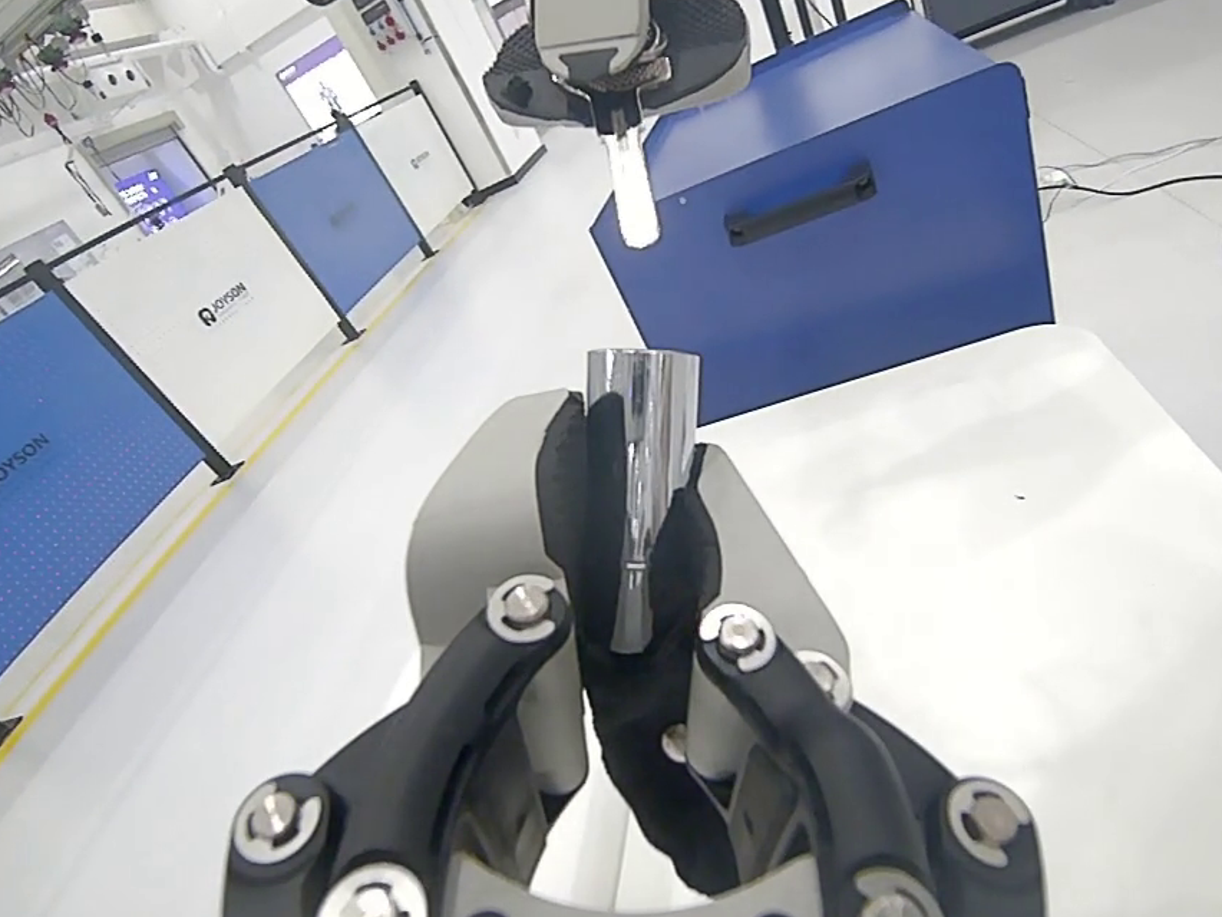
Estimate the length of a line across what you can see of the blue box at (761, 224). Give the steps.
Real span ≈ 40.4 cm
Edges: (609, 270), (1030, 145)
Span in pixels = √((1030 - 609)² + (270 - 145)²) = 439 px
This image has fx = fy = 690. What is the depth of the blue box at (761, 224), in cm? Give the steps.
Distance = focal length · real span / span in pixels = 690 · 40.4 / 439 = 63.5 cm
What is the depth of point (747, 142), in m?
0.709
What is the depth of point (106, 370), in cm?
316.2
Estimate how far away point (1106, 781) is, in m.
0.320
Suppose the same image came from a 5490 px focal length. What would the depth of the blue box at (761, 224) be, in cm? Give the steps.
Distance = focal length · real span / span in pixels = 5490 · 40.4 / 439 = 505.2 cm
